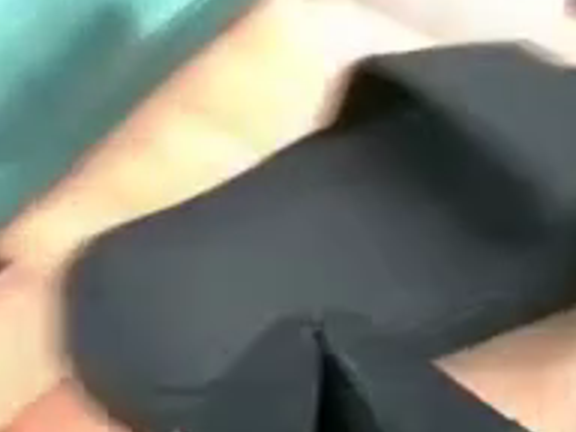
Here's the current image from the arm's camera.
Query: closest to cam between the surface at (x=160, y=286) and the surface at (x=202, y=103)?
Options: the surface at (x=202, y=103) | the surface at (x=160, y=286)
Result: the surface at (x=160, y=286)
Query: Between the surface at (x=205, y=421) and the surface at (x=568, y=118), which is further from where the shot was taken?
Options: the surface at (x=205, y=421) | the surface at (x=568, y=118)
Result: the surface at (x=568, y=118)
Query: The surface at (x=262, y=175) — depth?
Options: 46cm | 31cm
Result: 31cm
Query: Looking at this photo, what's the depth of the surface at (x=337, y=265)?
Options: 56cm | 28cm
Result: 28cm
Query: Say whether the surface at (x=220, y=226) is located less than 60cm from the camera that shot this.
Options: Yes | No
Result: Yes
